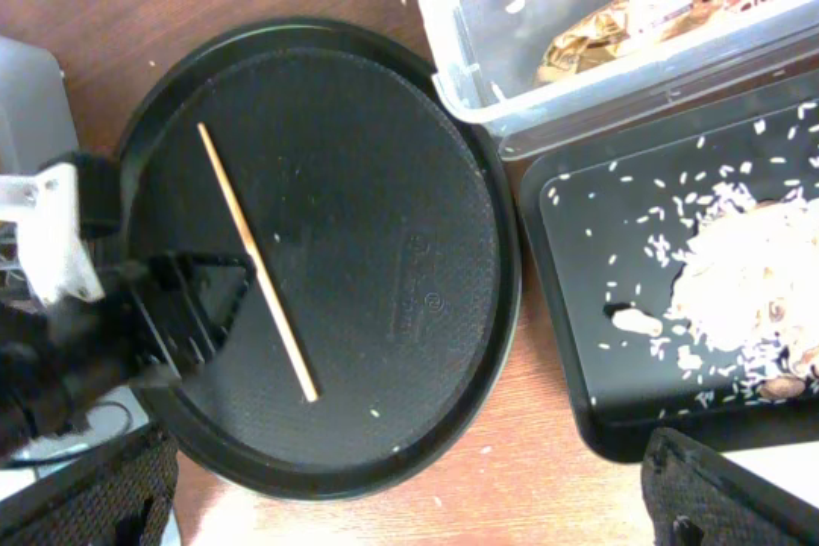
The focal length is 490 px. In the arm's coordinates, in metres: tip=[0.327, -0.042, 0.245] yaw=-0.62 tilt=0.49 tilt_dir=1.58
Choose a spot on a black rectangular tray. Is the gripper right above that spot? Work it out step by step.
Black rectangular tray: pixel (628, 387)
Spot straight below the gripper: (516, 313)
Error right in the picture ≈ 0.070 m
Error up in the picture ≈ -0.047 m
Picture right, in the arm's axes = (cos(yaw), sin(yaw)) = (cos(-0.62), sin(-0.62)) = (0.814, -0.581)
Picture up, in the arm's axes = (-sin(yaw), cos(yaw)) = (0.581, 0.814)
Move = error right * picture right + error up * picture up = 0.070 * (0.814, -0.581) + (-0.047) * (0.581, 0.814) = (0.030, -0.079) m
New position = tip + move = (0.327, -0.042) + (0.030, -0.079) = (0.357, -0.121) m
Distance to move = sqrt(0.030^2 + (-0.079)^2) = 0.085 m
Lined up (within 0.02 m)? 0.085 >= 0.02, so no
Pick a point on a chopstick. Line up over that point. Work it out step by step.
Chopstick: pixel (267, 288)
Spot straight below the gripper: (516, 313)
Error right in the picture ≈ -0.198 m
Error up in the picture ≈ 0.009 m
Picture right, in the arm's axes = (cos(yaw), sin(yaw)) = (cos(-0.62), sin(-0.62)) = (0.814, -0.581)
Picture up, in the arm's axes = (-sin(yaw), cos(yaw)) = (0.581, 0.814)
Move = error right * picture right + error up * picture up = -0.198 * (0.814, -0.581) + 0.009 * (0.581, 0.814) = (-0.156, 0.122) m
New position = tip + move = (0.327, -0.042) + (-0.156, 0.122) = (0.171, 0.080) m
Distance to move = sqrt((-0.156)^2 + 0.122^2) = 0.198 m
Lined up already (within 0.02 m)? 0.198 >= 0.02, so no
